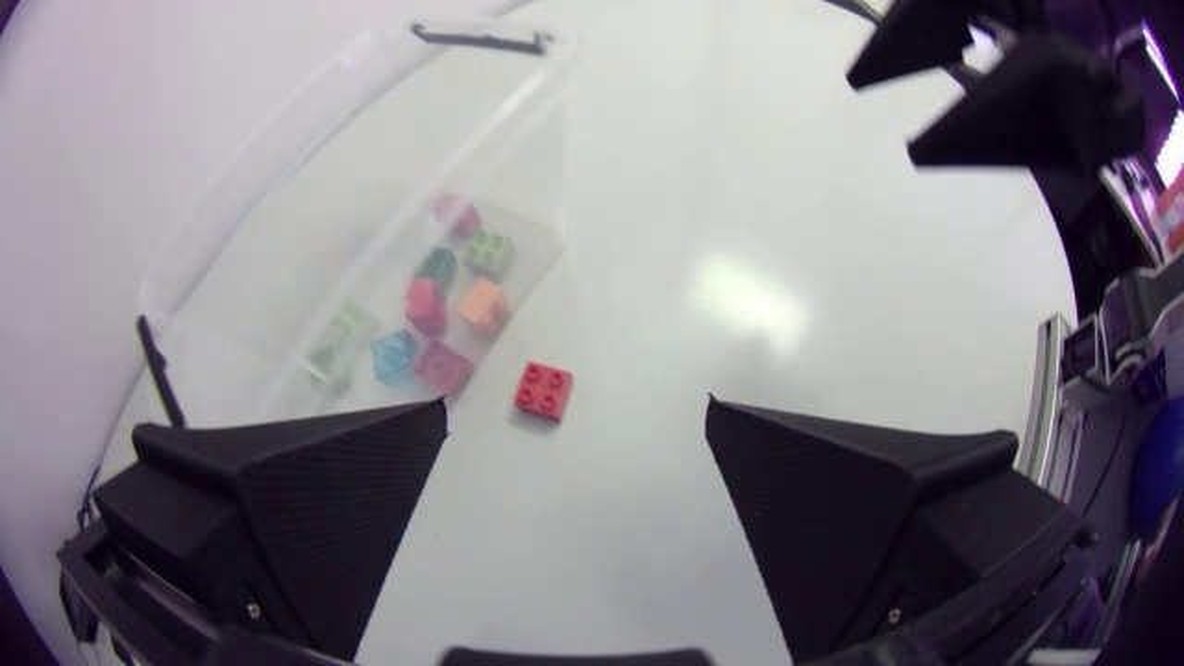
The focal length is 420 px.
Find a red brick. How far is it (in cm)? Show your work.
Location: (541, 391)
Edge pixels: (535, 417), (549, 368)
Apparent size = √((549 − 535)² + (417 − 368)²) = 51 px
Physical size ≈ 3.5 cm
Depth = focal length × physical size ÷ apparent size = 420 × 3.5 ÷ 51 = 28.8 cm
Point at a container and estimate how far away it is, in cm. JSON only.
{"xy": [280, 185], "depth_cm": 22.7}
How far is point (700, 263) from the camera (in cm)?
32.4
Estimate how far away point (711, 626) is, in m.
0.204
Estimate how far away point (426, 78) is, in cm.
27.6
